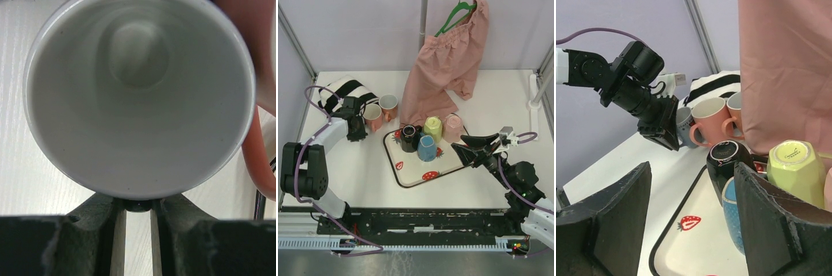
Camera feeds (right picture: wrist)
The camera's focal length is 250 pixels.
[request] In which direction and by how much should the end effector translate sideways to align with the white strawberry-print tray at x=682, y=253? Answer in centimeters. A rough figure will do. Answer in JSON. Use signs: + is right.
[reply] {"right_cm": -2}
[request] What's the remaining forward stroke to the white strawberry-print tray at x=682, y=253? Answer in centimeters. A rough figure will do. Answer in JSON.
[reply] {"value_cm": 3}
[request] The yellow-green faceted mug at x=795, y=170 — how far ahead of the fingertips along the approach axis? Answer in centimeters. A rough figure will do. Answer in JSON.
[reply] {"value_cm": 9}
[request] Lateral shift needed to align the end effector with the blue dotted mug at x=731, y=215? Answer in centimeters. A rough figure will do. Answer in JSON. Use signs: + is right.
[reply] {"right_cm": 5}
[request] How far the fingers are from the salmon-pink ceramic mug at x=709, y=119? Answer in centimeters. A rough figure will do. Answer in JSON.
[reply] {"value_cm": 39}
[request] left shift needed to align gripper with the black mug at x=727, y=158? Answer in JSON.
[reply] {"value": false}
